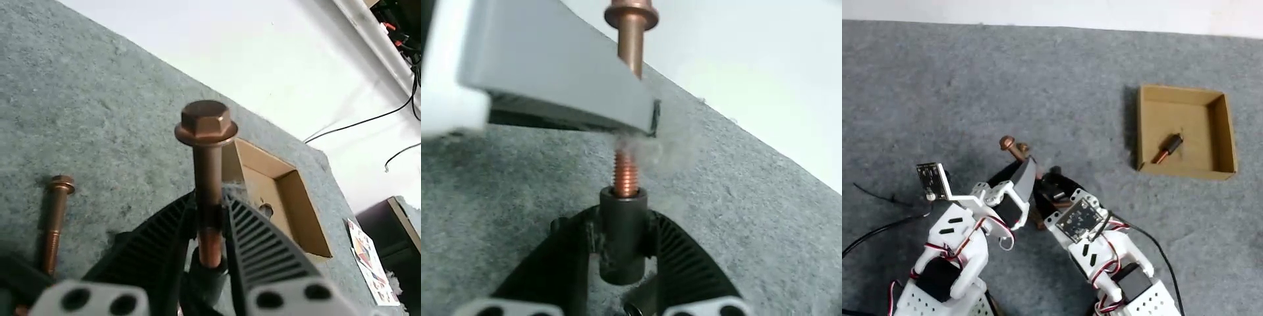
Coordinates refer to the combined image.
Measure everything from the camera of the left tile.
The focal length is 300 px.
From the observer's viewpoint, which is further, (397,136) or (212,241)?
(397,136)

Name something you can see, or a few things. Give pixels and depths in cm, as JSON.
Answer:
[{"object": "copper hex-head bolt", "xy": [208, 158], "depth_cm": 10.9}]

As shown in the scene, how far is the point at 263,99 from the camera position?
0.664m

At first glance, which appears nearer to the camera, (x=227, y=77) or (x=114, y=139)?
(x=114, y=139)

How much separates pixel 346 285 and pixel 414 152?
716 mm

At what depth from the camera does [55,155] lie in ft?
0.886

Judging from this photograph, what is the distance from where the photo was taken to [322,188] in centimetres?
73.6

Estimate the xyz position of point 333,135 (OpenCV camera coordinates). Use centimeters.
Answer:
(34.5, -6.3, 83.7)

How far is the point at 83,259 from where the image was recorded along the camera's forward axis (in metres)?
0.229

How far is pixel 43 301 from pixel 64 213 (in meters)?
0.189

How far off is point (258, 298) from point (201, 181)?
0.051 m

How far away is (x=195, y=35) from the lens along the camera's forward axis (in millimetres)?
511

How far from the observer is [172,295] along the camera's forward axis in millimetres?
90

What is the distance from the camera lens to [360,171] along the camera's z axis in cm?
102.7

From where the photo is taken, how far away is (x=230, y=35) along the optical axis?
0.527 m

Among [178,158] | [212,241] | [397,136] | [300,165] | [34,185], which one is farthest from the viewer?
[397,136]

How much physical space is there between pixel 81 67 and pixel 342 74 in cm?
54.8

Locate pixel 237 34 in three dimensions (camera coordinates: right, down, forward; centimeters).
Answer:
(4.9, -21.9, 53.0)
